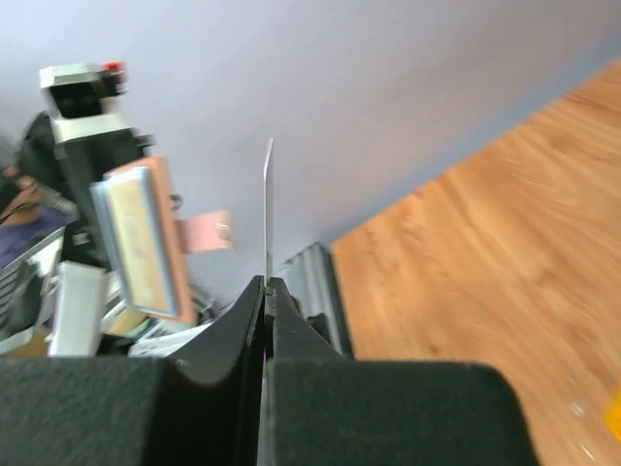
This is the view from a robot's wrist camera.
Could you estimate how far point (565, 203) is from the camera?
Answer:
Close to 0.597 m.
How far back from the lens is point (105, 190)?
Answer:
Looks like 0.276 m.
How far are point (565, 203) and point (319, 94) from each other?
Answer:
~0.420 m
